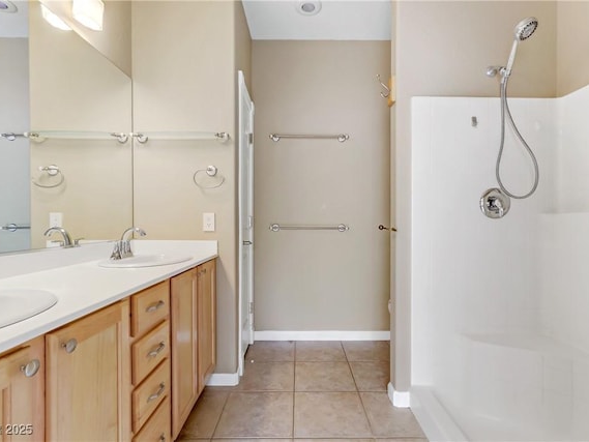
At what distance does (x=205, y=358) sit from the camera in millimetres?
1709

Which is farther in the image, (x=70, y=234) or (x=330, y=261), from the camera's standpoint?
(x=330, y=261)

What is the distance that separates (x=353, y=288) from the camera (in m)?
2.55

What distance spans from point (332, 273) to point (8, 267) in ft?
6.62

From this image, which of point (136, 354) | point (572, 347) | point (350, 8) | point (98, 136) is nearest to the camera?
point (136, 354)

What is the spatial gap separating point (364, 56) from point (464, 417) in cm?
267

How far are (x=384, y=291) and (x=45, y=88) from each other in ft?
8.36

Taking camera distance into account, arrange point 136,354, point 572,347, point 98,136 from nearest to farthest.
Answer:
point 136,354 < point 572,347 < point 98,136

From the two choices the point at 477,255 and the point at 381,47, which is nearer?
the point at 477,255

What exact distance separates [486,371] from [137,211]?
221 centimetres

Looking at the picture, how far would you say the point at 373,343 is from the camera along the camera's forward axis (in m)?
2.51

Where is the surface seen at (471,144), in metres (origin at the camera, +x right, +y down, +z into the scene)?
(1.01, -0.44, 1.63)

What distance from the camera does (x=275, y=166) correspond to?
2557 millimetres

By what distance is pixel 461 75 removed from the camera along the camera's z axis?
167 cm

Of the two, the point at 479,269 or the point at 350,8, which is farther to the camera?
the point at 350,8

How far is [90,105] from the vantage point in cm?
168

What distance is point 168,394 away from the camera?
1.28 meters

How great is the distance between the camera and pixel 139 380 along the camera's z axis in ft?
3.50

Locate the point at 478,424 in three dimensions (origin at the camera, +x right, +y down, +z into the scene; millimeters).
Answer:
(909, 1003, 1410)

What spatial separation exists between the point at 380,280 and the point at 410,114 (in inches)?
56.5

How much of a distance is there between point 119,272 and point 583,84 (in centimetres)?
251

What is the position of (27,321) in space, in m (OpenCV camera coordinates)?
(-0.61, 0.23, 0.70)

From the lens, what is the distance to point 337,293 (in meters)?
2.56
